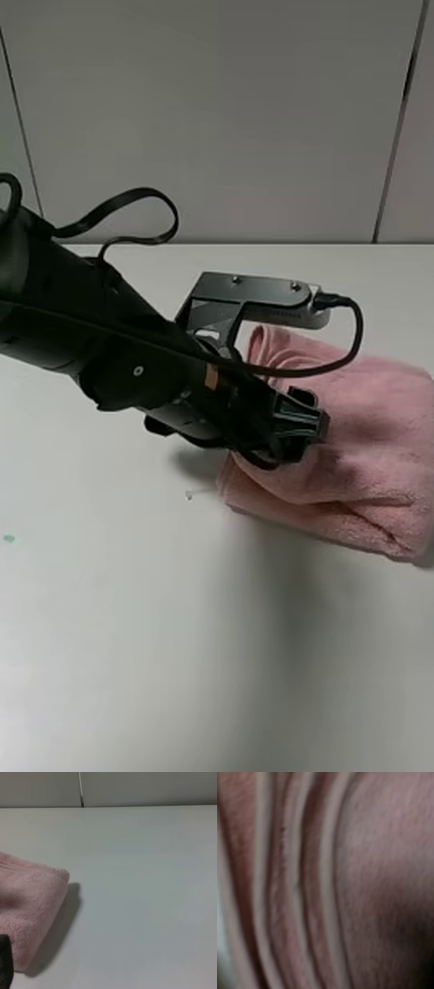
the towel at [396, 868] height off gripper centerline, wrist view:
Up 4.3 cm.
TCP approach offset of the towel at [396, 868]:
0.9 cm.
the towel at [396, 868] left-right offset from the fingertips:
Right 3.5 cm.
